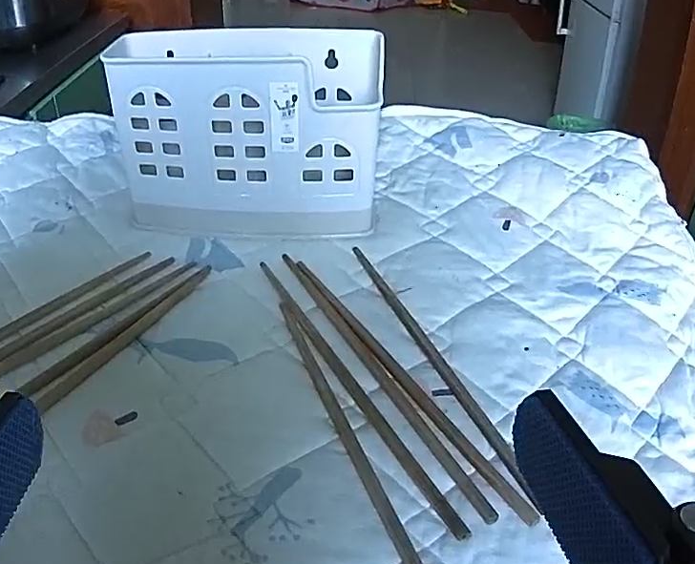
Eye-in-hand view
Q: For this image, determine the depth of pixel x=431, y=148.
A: In camera coordinates, pixel x=431, y=148 has a depth of 0.545 m.
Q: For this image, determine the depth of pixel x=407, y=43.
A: In camera coordinates, pixel x=407, y=43 has a depth of 3.244 m.
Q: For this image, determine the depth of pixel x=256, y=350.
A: In camera coordinates, pixel x=256, y=350 has a depth of 0.355 m.
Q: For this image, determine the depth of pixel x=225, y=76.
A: In camera coordinates, pixel x=225, y=76 has a depth of 0.360 m.
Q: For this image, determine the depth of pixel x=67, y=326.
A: In camera coordinates, pixel x=67, y=326 has a depth of 0.355 m.
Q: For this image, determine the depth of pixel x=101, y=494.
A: In camera coordinates, pixel x=101, y=494 has a depth of 0.269 m.
